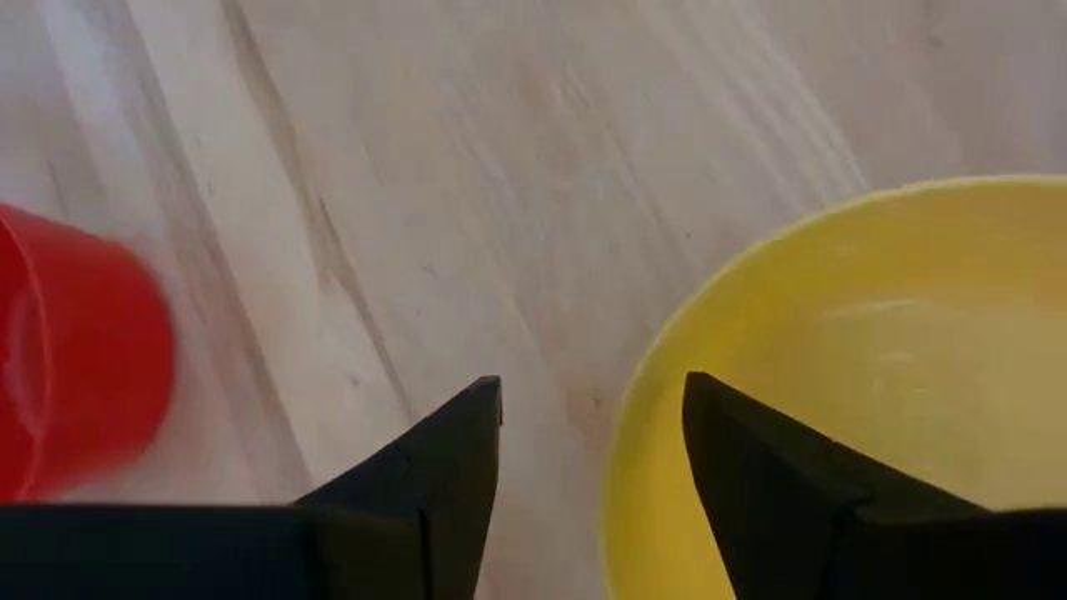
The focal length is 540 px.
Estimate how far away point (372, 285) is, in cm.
17.2
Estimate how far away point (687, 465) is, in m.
0.12
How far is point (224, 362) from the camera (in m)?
0.19
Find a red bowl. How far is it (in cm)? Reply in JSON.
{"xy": [75, 352], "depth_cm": 16.4}
